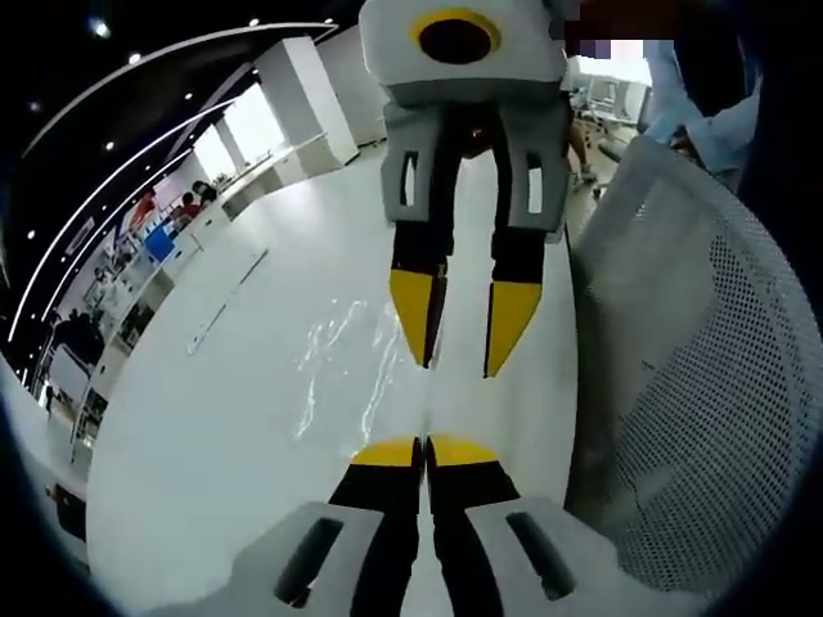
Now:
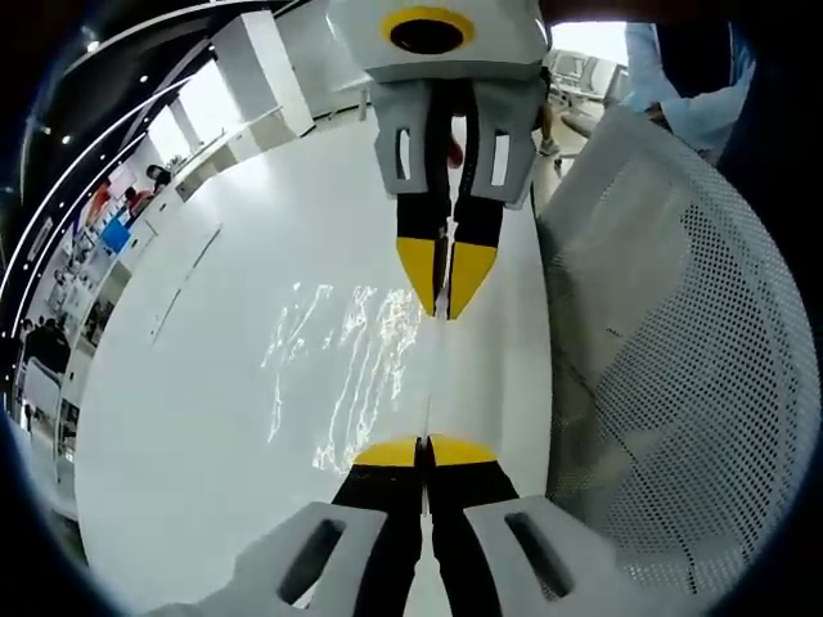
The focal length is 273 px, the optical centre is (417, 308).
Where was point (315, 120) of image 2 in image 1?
[360, 147]
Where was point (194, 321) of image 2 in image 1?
[231, 329]
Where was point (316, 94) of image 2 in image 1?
[360, 123]
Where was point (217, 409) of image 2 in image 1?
[244, 412]
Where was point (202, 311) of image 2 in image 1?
[240, 321]
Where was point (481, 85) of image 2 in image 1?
moved
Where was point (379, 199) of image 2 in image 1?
hidden
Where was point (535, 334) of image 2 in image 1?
[563, 362]
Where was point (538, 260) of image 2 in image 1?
[569, 290]
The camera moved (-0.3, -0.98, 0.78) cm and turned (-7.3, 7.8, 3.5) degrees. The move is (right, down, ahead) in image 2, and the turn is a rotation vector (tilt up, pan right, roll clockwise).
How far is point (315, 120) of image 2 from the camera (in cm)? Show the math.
Same point in image 1: (360, 147)
Lens distortion: too large to triangulate
Depth ≈ 367.7 cm
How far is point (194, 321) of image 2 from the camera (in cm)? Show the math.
Same point in image 1: (231, 329)
Lens distortion: too large to triangulate
Depth ≈ 29.5 cm
